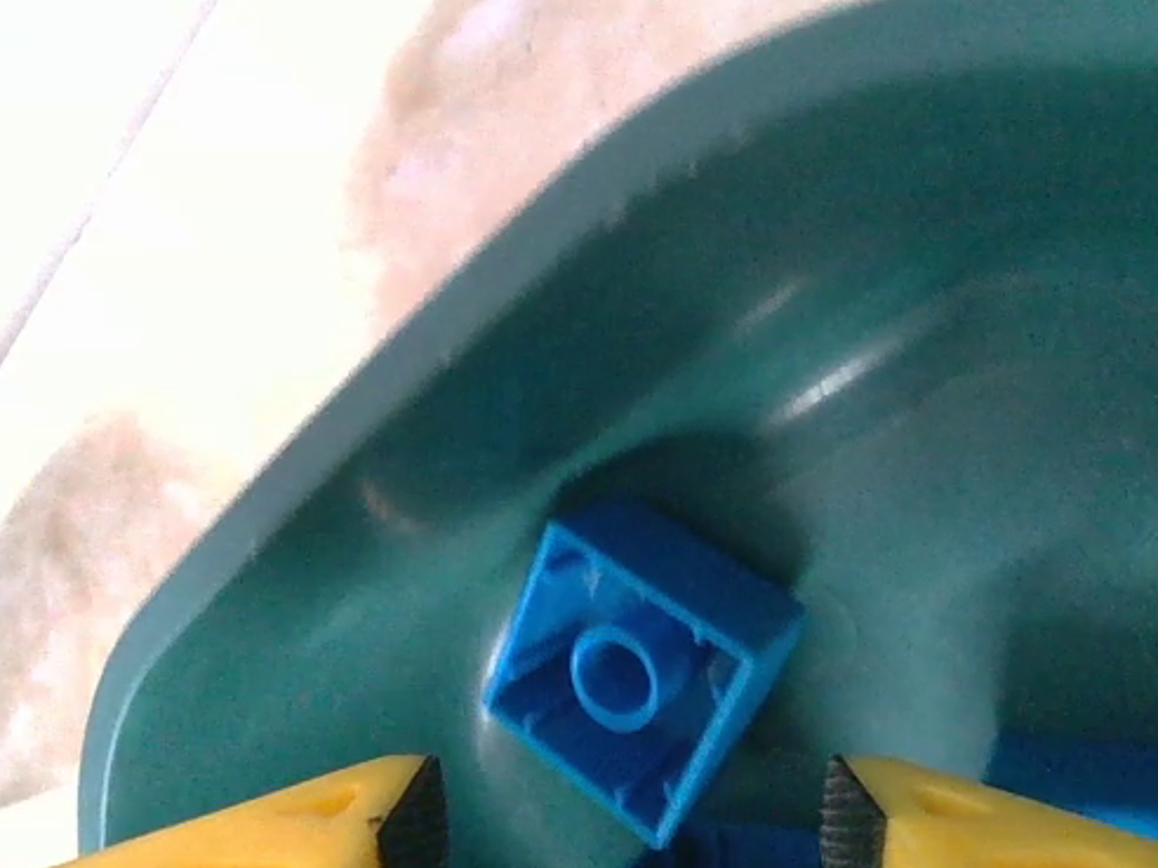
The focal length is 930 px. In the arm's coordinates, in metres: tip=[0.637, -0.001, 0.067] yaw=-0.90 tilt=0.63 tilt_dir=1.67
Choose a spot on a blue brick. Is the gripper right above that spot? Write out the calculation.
Blue brick: pixel (643, 666)
Going straight down, the gripper lands at: (750, 707)
Gap right in the picture ≈ -0.016 m
Gap up in the picture ≈ 0.002 m
Picture right, in the arm's axes = (cos(yaw), sin(yaw)) = (cos(-0.90), sin(-0.90)) = (0.622, -0.783)
Picture up, in the arm's axes = (-sin(yaw), cos(yaw)) = (0.783, 0.622)
Move = gap right × picture right + gap up × picture up = -0.016 × (0.622, -0.783) + 0.002 × (0.783, 0.622) = (-0.008, 0.014) m
Goal = tip + move = (0.637, -0.001) + (-0.008, 0.014) = (0.629, 0.013) m
Distance to move = √((-0.008)² + 0.014²) = 0.016 m
Lined up (within 0.02 m)? 0.016 < 0.02, so yes
